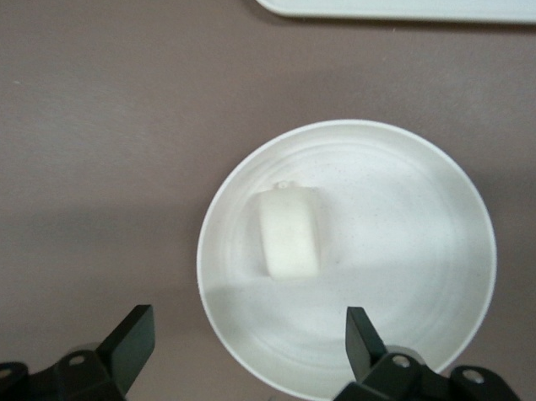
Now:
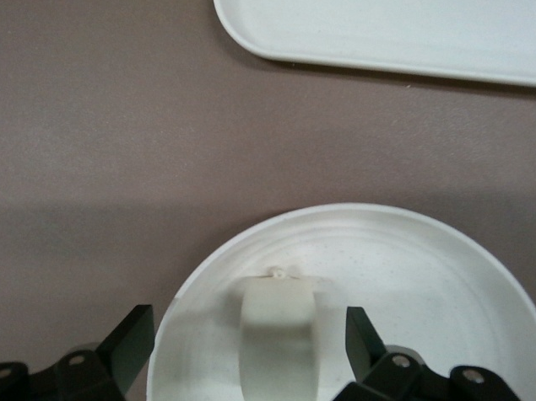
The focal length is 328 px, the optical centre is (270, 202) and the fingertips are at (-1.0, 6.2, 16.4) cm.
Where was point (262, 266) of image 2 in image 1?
[270, 183]
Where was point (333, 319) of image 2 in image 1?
[329, 216]
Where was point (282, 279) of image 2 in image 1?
[285, 189]
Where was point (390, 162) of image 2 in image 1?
[379, 91]
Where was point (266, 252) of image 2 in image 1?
[273, 170]
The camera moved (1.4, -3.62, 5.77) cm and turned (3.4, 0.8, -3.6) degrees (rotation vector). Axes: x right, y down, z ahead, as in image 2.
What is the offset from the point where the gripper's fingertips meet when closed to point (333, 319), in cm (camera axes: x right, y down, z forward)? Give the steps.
In image 1: (329, 216)
Lens distortion: small
With the camera's turn undone = (329, 216) rotated by (-3.4, -0.8, 3.6) degrees = (323, 239)
Shift in y = 239 − 319 = -80 px
Pixels from centre = 239 − 202 = 37 px
Depth = (focal length × move down − pixels from centre × move ahead) / shift = (328 × (-3.62) − 37 × 5.77) / (-80) = (-1187.36 − 213.49) / (-80) = -1400.85 / (-80) = 17.5 cm
Right of the camera = (x − centre x) × depth / focal length = (333 − 270) × 17.5 / 328 = 3.4 cm
Down from the camera = (y − centre y) × depth / focal length = (319 − 202) × 17.5 / 328 = 6.2 cm
Offset = (right, down, depth) − fingertips = (3.4, 6.2, 17.5) − (-1.0, 6.2, 16.4) = (4.4, 0.0, 1.1) cm
If I closed now, would that point be between the fingertips? maybe
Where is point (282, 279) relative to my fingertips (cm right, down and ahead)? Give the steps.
In image 1: (285, 189)
Lens distortion: small
With the camera's turn undone = (285, 189) rotated by (-3.4, -0.8, 3.6) degrees = (281, 209)
Shift in y = 209 − 279 = -70 px
Pixels from centre = 209 − 202 = 7 px
Depth = (focal length × move down − pixels from centre × move ahead) / shift = (328 × (-3.62) − 7 × 5.77) / (-70) = (-1187.36 − 40.39) / (-70) = -1227.75 / (-70) = 17.5 cm
Right of the camera = (x − centre x) × depth / focal length = (282 − 270) × 17.5 / 328 = 0.6 cm
Down from the camera = (y − centre y) × depth / focal length = (279 − 202) × 17.5 / 328 = 4.1 cm
Offset = (right, down, depth) − fingertips = (0.6, 4.1, 17.5) − (-1.0, 6.2, 16.4) = (1.6, -2.1, 1.1) cm
If I closed now, would that point be between the fingertips? no
